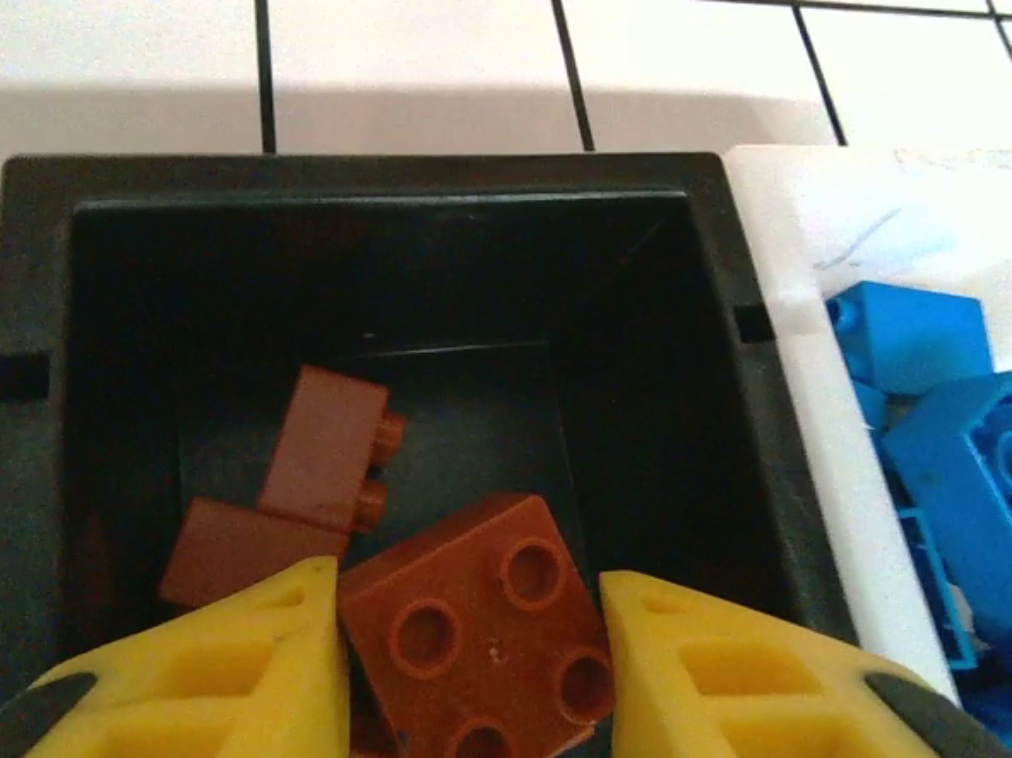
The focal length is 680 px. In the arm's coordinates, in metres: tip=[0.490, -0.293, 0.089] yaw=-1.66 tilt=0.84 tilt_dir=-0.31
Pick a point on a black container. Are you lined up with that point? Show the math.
Black container: pixel (557, 313)
Spot straight below the gripper: (471, 602)
Offset right in the image ≈ 0.032 m
Offset up in the image ≈ 0.066 m
Image right, in the arm's axes = (cos(yaw), sin(yaw)) = (cos(-1.66), sin(-1.66)) = (-0.089, -0.996)
Image up, in the arm's axes = (-sin(yaw), cos(yaw)) = (0.996, -0.089)
Move = offset right · image right + offset up · image up = 0.032 · (-0.089, -0.996) + 0.066 · (0.996, -0.089) = (0.063, -0.038) m
Target = tip + move = (0.490, -0.293) + (0.063, -0.038) = (0.553, -0.331) m
Length of the move = √(0.063² + (-0.038)²) = 0.074 m
Lined up (within 0.02 m)? 0.074 ≥ 0.02, so no
